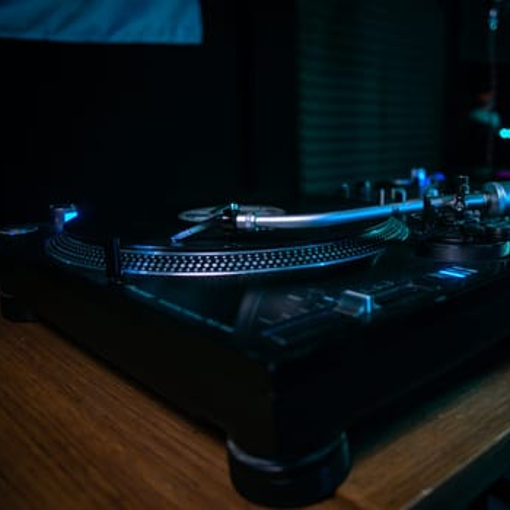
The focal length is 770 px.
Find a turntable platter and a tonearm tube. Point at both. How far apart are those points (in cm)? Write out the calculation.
Turntable platter: pixel (217, 246), depth: about 65.2 cm
Tonearm tube: pixel (461, 201), depth: about 71.9 cm
Offset in the image plane: about 22.2 cm
Depth offset = 71.9 - 65.2 = 6.7 cm
Straight-line distance = sqrt(offset in the image plane^2 + depth offset^2) = sqrt(22.2^2 + 6.7^2) = 23.2 cm
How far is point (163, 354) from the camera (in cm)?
57.2
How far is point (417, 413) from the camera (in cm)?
62.5
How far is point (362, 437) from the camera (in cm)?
59.2
